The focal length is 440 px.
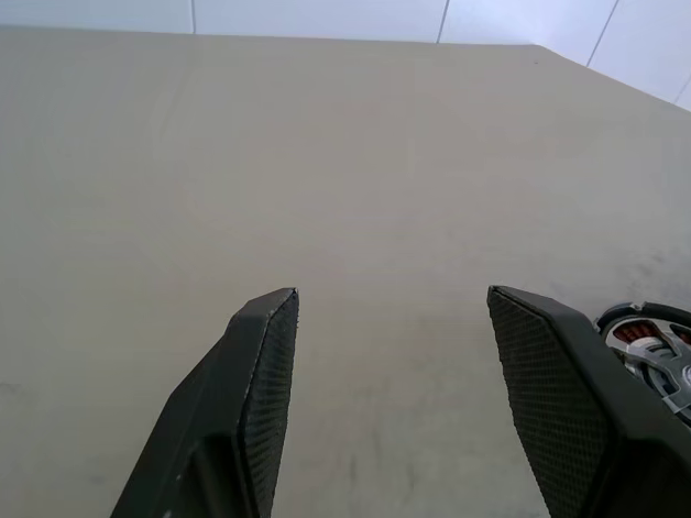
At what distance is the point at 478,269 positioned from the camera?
25.2 centimetres

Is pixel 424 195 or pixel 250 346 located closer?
pixel 250 346

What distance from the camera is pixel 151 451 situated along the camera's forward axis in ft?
0.20

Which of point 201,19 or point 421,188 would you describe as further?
point 201,19

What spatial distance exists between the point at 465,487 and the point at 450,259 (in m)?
0.13

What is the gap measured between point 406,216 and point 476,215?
2.05 inches

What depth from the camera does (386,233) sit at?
269mm

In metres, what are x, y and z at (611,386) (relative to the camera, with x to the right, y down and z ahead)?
(0.039, 0.019, 0.063)

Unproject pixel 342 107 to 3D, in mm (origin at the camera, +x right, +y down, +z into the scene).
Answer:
(-2, -146, 417)

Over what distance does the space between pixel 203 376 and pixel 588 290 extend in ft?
0.80

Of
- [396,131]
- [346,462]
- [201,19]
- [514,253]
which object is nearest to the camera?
[346,462]

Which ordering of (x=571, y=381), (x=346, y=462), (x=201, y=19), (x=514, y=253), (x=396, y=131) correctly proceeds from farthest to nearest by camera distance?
(x=201, y=19) > (x=396, y=131) > (x=514, y=253) > (x=346, y=462) > (x=571, y=381)

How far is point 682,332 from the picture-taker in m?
0.20

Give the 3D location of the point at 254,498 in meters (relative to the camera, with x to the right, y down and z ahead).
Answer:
(-0.014, 0.037, 0.066)

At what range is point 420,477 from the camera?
0.516ft

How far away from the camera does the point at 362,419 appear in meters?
0.17

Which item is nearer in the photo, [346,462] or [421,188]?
[346,462]

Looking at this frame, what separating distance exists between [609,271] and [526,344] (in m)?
0.23

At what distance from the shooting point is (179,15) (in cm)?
54.4

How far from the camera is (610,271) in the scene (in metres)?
0.27

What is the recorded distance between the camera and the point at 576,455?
0.07 meters

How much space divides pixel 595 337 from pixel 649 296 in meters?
0.23

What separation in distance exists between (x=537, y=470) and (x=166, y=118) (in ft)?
1.20
